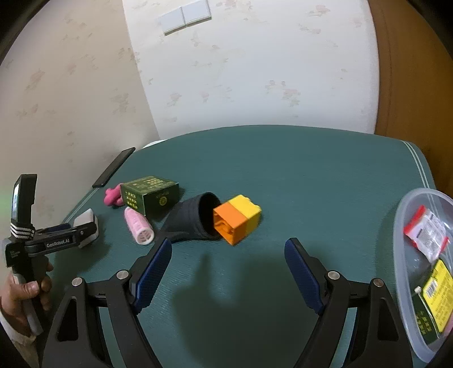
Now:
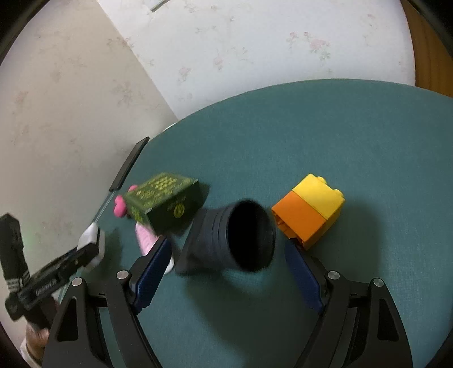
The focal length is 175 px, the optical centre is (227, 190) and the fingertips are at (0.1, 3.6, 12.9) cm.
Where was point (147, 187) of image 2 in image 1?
[141, 182]
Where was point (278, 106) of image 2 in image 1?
[242, 142]
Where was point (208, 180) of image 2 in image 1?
[183, 185]
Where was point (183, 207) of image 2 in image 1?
[166, 199]
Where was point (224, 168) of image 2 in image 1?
[196, 179]
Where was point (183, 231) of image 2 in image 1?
[163, 217]
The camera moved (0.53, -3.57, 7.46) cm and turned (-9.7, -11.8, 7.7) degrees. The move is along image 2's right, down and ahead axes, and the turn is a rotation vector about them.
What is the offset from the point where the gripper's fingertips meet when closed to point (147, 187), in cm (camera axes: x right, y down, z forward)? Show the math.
In image 1: (141, 182)
Lens distortion: too large to triangulate
Estimated depth ~ 17.7 cm
Right of the camera ~ -8.6 cm
Down from the camera ~ -0.4 cm
Offset = (right, down, depth) - fingertips = (-8.6, -0.4, 17.7) - (0.1, 3.6, 12.9) = (-8.7, -4.0, 4.8) cm
Between the fingers? no
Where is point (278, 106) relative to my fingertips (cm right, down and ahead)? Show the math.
In image 1: (242, 142)
Lens distortion: too large to triangulate
Estimated depth ~ 18.3 cm
Right of the camera ~ 6.0 cm
Down from the camera ~ -9.9 cm
Offset = (right, down, depth) - fingertips = (6.0, -9.9, 18.3) - (0.1, 3.6, 12.9) = (5.9, -13.5, 5.4) cm
Between the fingers? no
